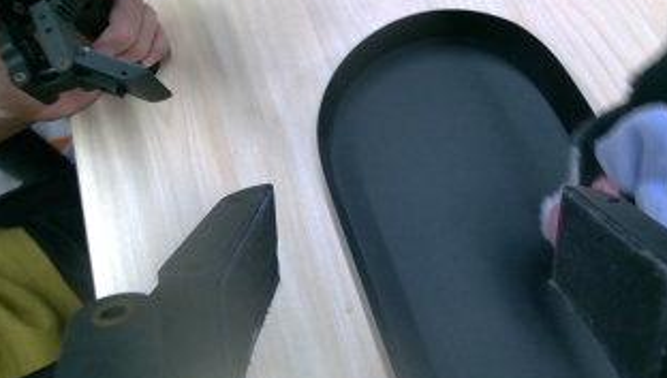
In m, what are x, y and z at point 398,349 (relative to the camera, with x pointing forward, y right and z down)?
(0.257, 0.037, 0.089)

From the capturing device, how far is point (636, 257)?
0.069 meters

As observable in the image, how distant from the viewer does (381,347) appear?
0.262m

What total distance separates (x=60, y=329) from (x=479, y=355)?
0.978ft

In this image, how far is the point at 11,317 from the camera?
346mm

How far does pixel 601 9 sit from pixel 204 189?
28.8cm

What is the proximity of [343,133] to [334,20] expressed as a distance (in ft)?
0.290

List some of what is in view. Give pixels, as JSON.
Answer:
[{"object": "plush", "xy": [659, 156]}]

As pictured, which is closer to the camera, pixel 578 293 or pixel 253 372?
pixel 578 293

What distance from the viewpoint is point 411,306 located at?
263mm

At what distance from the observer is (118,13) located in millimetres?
295

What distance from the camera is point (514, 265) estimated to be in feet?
0.844

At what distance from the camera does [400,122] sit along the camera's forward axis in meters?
0.297

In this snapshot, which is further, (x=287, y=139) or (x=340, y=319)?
(x=287, y=139)

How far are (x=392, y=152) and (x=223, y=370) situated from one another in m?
0.231

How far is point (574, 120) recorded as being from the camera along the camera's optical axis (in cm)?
26.3

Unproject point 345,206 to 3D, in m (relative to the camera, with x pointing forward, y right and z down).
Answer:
(0.287, 0.008, 0.011)

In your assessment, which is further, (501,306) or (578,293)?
(501,306)
